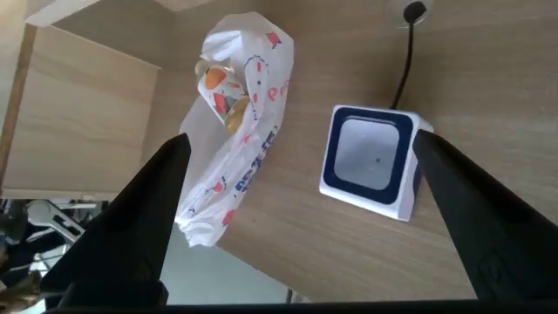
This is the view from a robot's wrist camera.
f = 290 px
Between the point at (289,256) and the point at (467,290), the one that lies farther from the camera is the point at (289,256).
Taking depth into account, the point at (71,61) and the point at (43,240) are two hundred thirty-seven centimetres apart.
The distance between the lens and the point at (71,61) is fifty-six centimetres.
